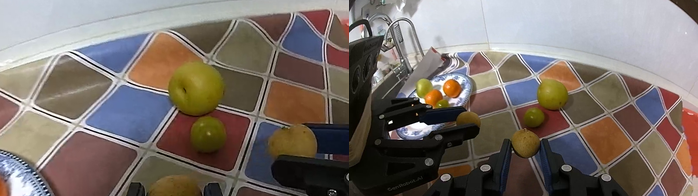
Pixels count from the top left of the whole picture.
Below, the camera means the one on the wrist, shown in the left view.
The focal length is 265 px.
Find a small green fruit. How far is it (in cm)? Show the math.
Location: (208, 134)
Opposite edges: (208, 116), (208, 153)
Size in the image = 153 - 116 = 37 px
True size ≈ 3.0 cm
Distance from the camera = focal length × true size / size in the image = 265 × 3.0 / 37 = 21.5 cm
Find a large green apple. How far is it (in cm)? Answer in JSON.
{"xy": [196, 93], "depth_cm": 22.1}
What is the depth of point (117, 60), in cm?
27.7
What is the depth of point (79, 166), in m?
0.206
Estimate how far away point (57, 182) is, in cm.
19.4
